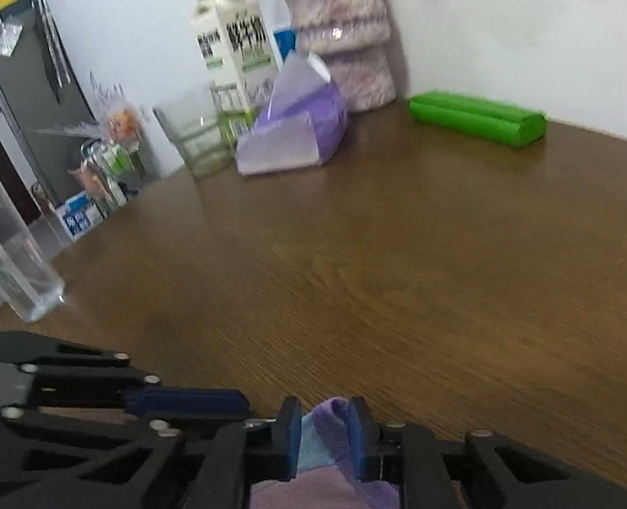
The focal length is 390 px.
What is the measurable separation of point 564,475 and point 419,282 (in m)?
0.184

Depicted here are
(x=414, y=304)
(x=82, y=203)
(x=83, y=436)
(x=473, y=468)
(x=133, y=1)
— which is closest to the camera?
(x=473, y=468)

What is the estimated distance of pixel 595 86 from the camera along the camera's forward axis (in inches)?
13.72

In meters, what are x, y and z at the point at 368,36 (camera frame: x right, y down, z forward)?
(0.070, -0.296, 0.474)

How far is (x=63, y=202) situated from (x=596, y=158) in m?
3.050

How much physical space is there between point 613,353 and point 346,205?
237 mm

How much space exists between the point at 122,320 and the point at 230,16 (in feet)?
1.311

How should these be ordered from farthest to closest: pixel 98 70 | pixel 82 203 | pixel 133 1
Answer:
pixel 82 203
pixel 98 70
pixel 133 1

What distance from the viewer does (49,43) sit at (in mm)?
1985

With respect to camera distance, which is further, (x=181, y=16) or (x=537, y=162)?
(x=181, y=16)

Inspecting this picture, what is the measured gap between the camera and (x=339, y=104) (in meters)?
0.449

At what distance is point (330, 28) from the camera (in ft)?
1.537

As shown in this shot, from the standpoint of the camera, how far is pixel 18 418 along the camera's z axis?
0.114m

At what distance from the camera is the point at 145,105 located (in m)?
1.507

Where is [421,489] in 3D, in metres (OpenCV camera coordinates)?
(0.020, 0.043, 0.063)

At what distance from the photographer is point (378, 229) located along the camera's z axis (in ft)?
0.983

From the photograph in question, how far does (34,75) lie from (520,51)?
113.09 inches

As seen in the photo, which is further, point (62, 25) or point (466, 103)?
point (62, 25)

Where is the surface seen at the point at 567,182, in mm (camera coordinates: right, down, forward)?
(218, -71, 292)

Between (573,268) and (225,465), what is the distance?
23.6 cm

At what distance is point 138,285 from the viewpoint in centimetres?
33.4

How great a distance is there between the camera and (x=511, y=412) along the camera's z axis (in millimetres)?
156

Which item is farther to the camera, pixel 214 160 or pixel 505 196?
pixel 214 160
